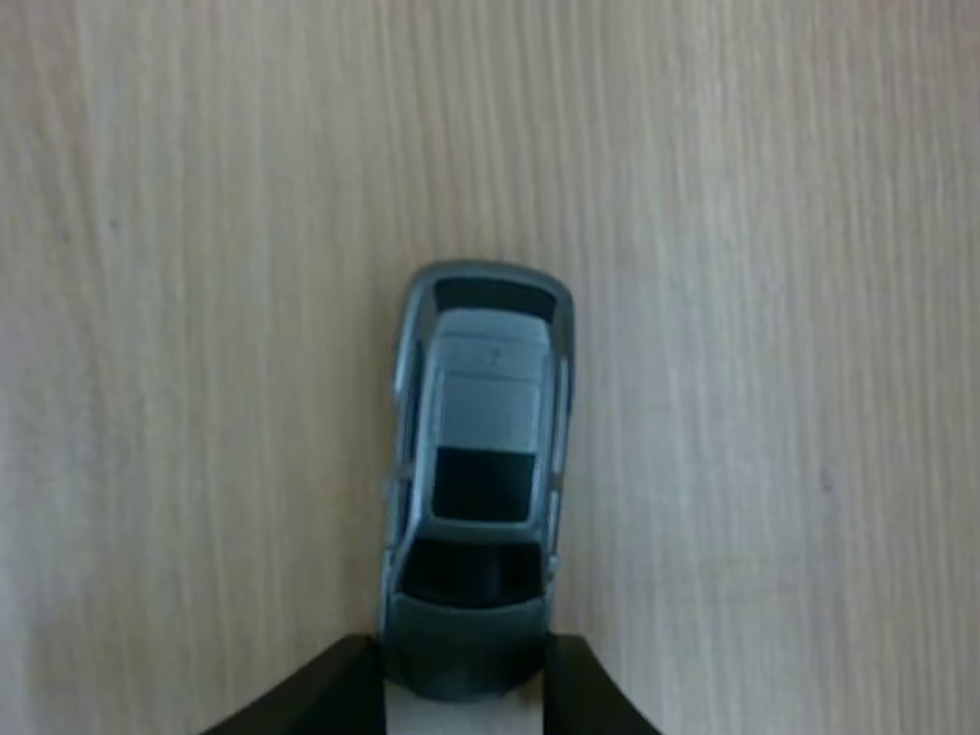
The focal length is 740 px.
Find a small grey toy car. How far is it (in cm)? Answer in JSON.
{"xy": [481, 466], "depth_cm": 10.5}
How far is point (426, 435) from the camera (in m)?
0.104
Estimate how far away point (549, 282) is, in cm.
11.3
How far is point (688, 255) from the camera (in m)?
0.131
